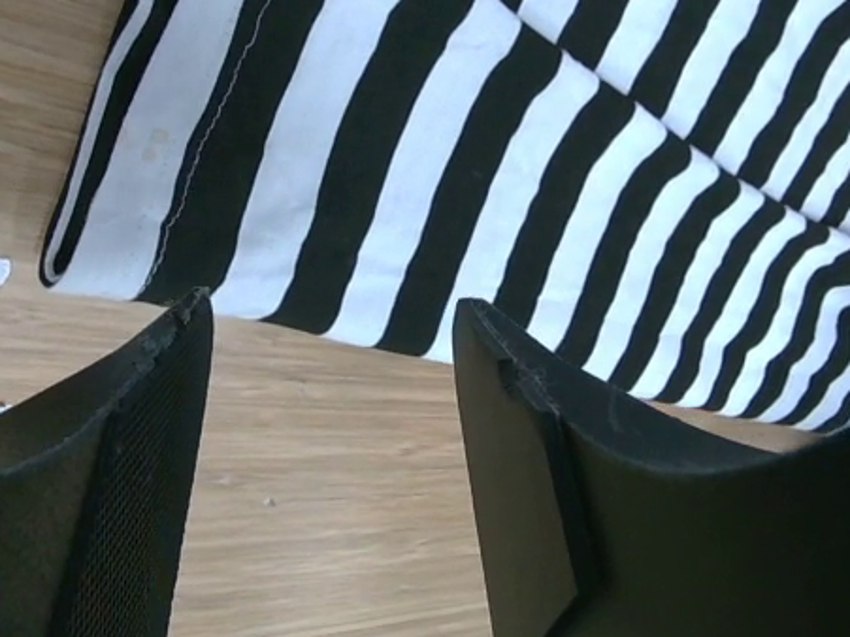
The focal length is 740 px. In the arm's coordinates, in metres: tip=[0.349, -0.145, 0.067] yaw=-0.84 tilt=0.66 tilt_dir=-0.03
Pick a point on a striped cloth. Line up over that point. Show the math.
Striped cloth: pixel (572, 42)
Going straight down, the gripper lands at: (251, 219)
Error right in the image: about 0.103 m
Error up in the image: about 0.035 m
Image right, in the arm's axes = (cos(yaw), sin(yaw)) = (cos(-0.84), sin(-0.84)) = (0.667, -0.745)
Image up, in the arm's axes = (-sin(yaw), cos(yaw)) = (0.745, 0.667)
Move = error right * image right + error up * image up = 0.103 * (0.667, -0.745) + 0.035 * (0.745, 0.667) = (0.095, -0.053) m
Goal = tip + move = (0.349, -0.145) + (0.095, -0.053) = (0.444, -0.198) m
Distance to move = sqrt(0.095^2 + (-0.053)^2) = 0.109 m
Lined up before the move (within 0.02 m)? 0.109 >= 0.02, so no
